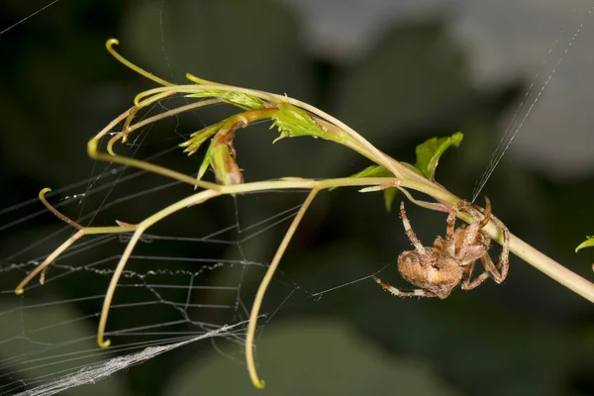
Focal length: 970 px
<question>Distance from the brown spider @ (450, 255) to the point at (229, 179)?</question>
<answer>about 0.055 m</answer>
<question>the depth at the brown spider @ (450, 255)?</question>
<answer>about 0.184 m</answer>
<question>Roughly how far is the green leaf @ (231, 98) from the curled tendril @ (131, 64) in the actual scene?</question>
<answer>about 0.018 m</answer>
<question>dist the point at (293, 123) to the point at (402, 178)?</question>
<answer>about 0.020 m</answer>
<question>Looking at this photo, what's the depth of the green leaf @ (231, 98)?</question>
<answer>about 0.160 m</answer>
